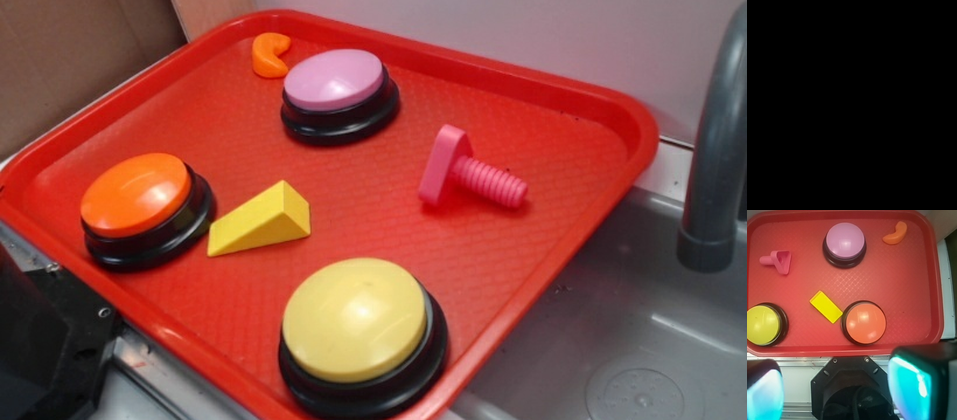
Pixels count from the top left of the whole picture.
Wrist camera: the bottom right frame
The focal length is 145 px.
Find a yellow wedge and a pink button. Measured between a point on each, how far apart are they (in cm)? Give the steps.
Yellow wedge: pixel (826, 306), depth ≈ 28.6 cm
Pink button: pixel (845, 243), depth ≈ 26.6 cm
Difference in the image plane ≈ 12.2 cm
Depth difference = 28.6 − 26.6 = 2.0 cm
Straight-line distance = √(difference in the image plane² + depth difference²) = √(12.2² + 2.0²) = 12.4 cm
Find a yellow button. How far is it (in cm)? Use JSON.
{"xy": [761, 325], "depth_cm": 25.2}
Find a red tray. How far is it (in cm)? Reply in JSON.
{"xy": [915, 284], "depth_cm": 30.0}
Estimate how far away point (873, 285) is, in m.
0.298
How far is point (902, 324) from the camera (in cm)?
29.5
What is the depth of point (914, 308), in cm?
29.8
